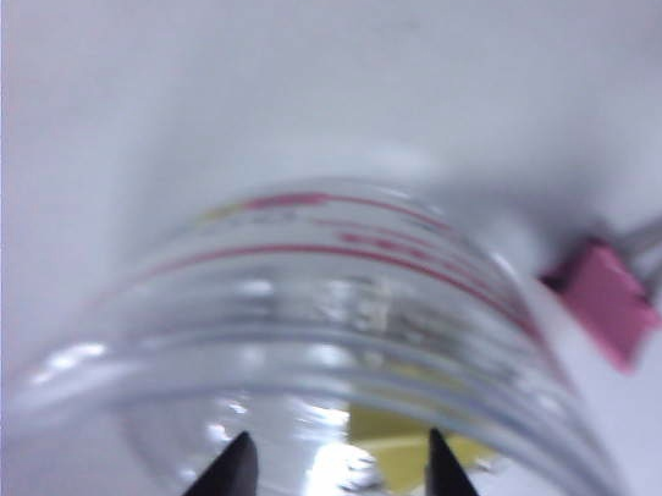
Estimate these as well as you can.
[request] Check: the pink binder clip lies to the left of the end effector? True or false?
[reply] False
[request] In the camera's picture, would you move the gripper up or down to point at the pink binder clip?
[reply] up
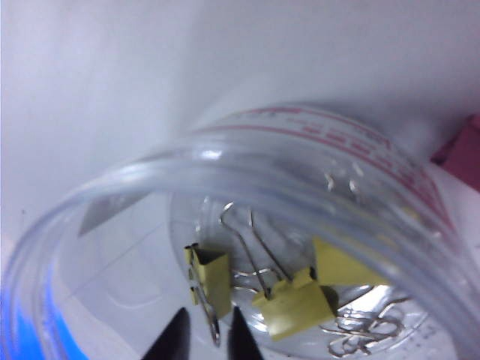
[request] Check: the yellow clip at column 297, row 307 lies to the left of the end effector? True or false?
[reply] False
